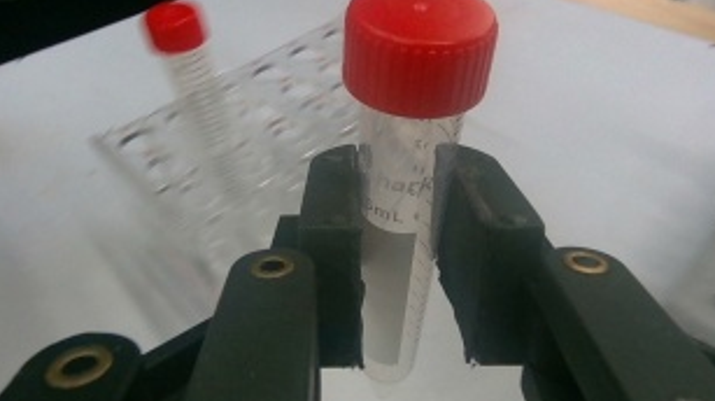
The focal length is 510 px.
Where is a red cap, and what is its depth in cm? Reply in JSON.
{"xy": [420, 45], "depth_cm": 5.8}
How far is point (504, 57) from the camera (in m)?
0.38
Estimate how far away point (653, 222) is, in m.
0.26
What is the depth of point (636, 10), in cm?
45.9
